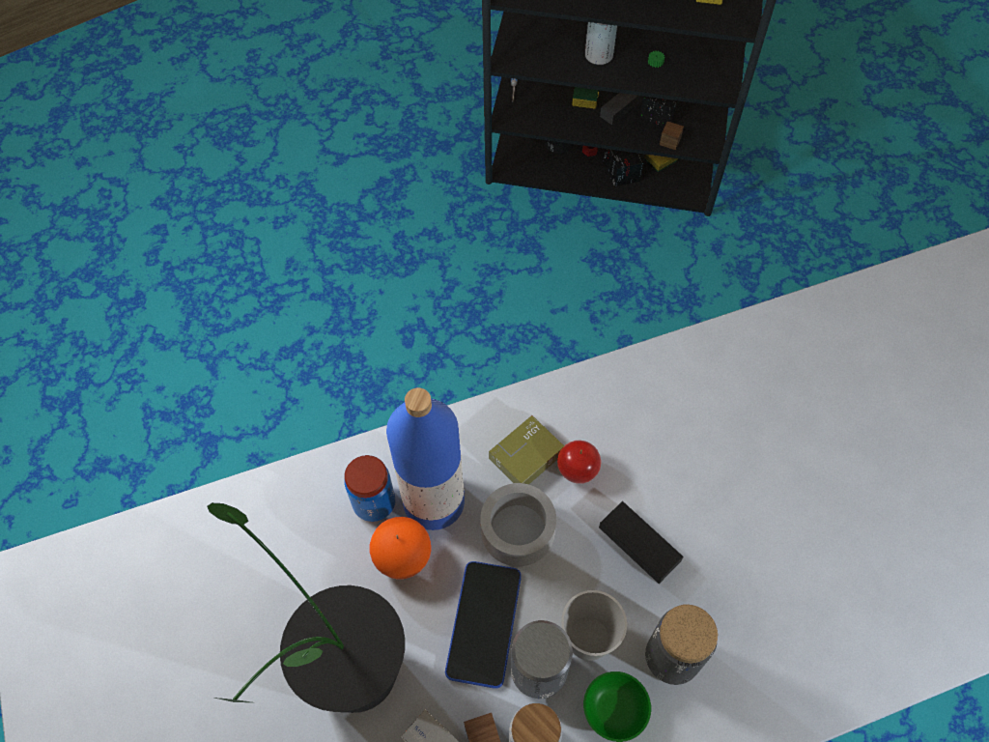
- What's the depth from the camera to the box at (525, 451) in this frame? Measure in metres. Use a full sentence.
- The range from the camera to the box at (525, 451) is 1.37 m.
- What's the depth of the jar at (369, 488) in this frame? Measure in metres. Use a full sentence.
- The range from the camera to the jar at (369, 488) is 1.27 m.
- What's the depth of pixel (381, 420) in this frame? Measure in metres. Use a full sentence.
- The range from the camera to pixel (381, 420) is 2.22 m.
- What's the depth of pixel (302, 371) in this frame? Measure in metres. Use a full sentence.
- The range from the camera to pixel (302, 371) is 2.29 m.
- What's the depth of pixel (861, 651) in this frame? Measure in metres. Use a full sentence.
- The range from the camera to pixel (861, 651) is 1.26 m.
